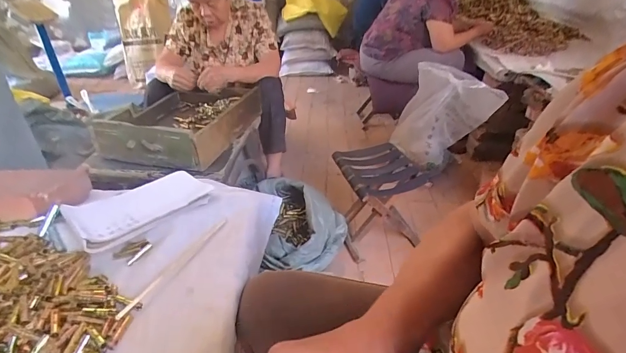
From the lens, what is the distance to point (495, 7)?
2388mm

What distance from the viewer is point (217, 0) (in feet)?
3.884

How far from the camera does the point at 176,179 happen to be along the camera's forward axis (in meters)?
0.631

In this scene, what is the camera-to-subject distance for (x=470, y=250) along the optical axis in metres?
0.344

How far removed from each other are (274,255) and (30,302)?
2.406 ft

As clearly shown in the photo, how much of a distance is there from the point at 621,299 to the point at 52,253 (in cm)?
63.2

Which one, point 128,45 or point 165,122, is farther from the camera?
point 128,45

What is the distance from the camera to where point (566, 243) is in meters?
0.200

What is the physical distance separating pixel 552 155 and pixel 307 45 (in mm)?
2773

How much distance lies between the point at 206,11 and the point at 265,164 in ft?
2.094

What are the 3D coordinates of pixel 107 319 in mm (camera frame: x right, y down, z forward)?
(-242, 168, 408)

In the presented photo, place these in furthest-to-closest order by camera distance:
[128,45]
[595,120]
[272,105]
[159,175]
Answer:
[128,45] → [272,105] → [159,175] → [595,120]

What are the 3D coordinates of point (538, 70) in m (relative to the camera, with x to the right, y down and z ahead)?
(0.913, -0.429, 1.403)

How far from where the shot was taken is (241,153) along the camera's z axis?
4.219 feet

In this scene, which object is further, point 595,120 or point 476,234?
point 476,234

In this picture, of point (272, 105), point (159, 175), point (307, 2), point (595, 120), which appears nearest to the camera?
point (595, 120)

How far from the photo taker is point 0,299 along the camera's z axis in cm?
42.2

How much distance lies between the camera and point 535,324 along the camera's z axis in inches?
7.57

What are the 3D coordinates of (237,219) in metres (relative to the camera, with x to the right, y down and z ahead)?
(-0.122, 0.068, 0.555)

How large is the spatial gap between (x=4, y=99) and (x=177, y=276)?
0.648m

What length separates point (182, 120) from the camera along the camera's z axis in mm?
1190

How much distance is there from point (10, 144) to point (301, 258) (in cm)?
79.8

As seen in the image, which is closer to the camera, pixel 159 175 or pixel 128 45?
pixel 159 175
